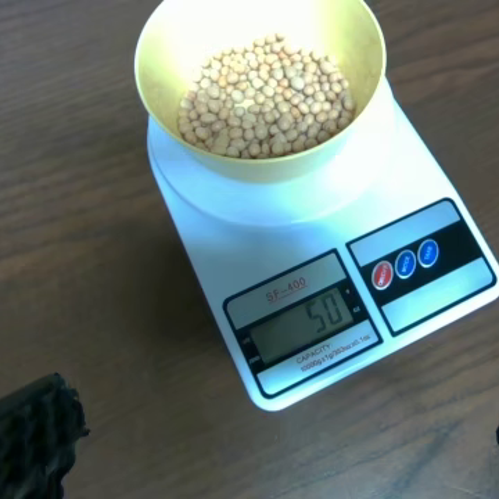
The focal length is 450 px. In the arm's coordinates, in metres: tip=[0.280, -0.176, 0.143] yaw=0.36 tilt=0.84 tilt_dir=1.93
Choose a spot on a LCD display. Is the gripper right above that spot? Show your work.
LCD display: pixel (305, 322)
Spot straight below the gripper: (291, 423)
Gap right in the picture: about 0.007 m
Gap up in the picture: about 0.049 m
Picture right, in the arm's axes = (cos(yaw), sin(yaw)) = (cos(0.36), sin(0.36)) = (0.936, 0.352)
Picture up, in the arm's axes = (-sin(yaw), cos(yaw)) = (-0.352, 0.936)
Move = gap right * picture right + gap up * picture up = 0.007 * (0.936, 0.352) + 0.049 * (-0.352, 0.936) = (-0.011, 0.048) m
Target = tip + move = (0.280, -0.176) + (-0.011, 0.048) = (0.269, -0.128) m
Distance to move = sqrt((-0.011)^2 + 0.048^2) = 0.049 m
Lined up (within 0.02 m)? 0.049 >= 0.02, so no
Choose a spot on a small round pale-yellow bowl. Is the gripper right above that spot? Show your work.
Small round pale-yellow bowl: pixel (363, 69)
Spot straight below the gripper: (291, 423)
Gap right in the picture: about 0.035 m
Gap up in the picture: about 0.170 m
Picture right, in the arm's axes = (cos(yaw), sin(yaw)) = (cos(0.36), sin(0.36)) = (0.936, 0.352)
Picture up, in the arm's axes = (-sin(yaw), cos(yaw)) = (-0.352, 0.936)
Move = gap right * picture right + gap up * picture up = 0.035 * (0.936, 0.352) + 0.170 * (-0.352, 0.936) = (-0.027, 0.171) m
Target = tip + move = (0.280, -0.176) + (-0.027, 0.171) = (0.253, -0.005) m
Distance to move = sqrt((-0.027)^2 + 0.171^2) = 0.173 m
Lined up (within 0.02 m)? 0.173 >= 0.02, so no
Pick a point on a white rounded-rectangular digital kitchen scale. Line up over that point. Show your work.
White rounded-rectangular digital kitchen scale: pixel (437, 300)
Spot straight below the gripper: (291, 423)
Gap right in the picture: about 0.077 m
Gap up in the picture: about 0.062 m
Picture right, in the arm's axes = (cos(yaw), sin(yaw)) = (cos(0.36), sin(0.36)) = (0.936, 0.352)
Picture up, in the arm's axes = (-sin(yaw), cos(yaw)) = (-0.352, 0.936)
Move = gap right * picture right + gap up * picture up = 0.077 * (0.936, 0.352) + 0.062 * (-0.352, 0.936) = (0.050, 0.085) m
Target = tip + move = (0.280, -0.176) + (0.050, 0.085) = (0.330, -0.091) m
Distance to move = sqrt(0.050^2 + 0.085^2) = 0.099 m
Already lined up (within 0.02 m)? 0.099 >= 0.02, so no
